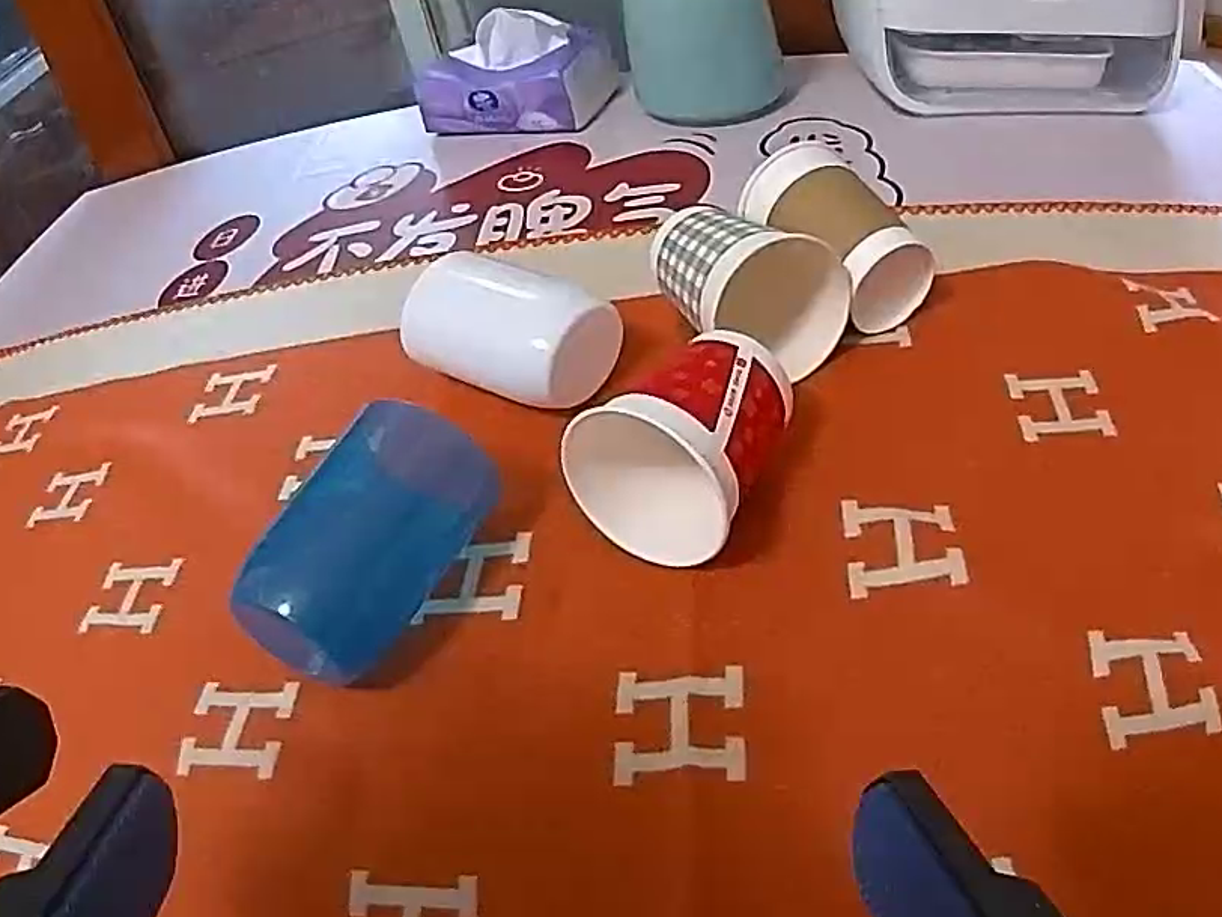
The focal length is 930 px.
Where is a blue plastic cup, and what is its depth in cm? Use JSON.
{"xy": [343, 569], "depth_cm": 33.9}
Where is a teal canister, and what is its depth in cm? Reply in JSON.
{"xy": [703, 53], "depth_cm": 58.2}
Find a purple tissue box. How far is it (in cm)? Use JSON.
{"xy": [553, 94], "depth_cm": 64.4}
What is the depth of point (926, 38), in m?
0.52
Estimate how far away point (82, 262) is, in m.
0.74
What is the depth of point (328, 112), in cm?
84.1
